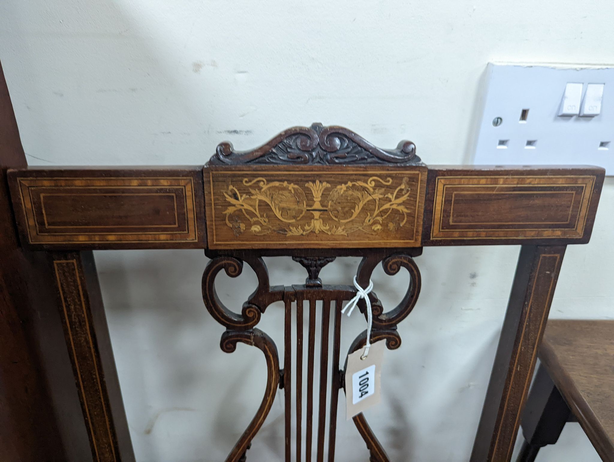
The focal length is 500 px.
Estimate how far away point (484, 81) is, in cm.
37.6
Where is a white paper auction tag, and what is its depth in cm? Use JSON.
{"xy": [363, 379], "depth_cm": 37.8}
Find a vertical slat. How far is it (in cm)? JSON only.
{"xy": [287, 371], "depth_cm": 37.8}
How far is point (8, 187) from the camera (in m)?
0.318
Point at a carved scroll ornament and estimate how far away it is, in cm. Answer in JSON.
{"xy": [317, 149], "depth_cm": 31.5}
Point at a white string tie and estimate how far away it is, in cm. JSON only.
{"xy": [369, 311], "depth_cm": 35.5}
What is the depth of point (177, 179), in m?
0.316
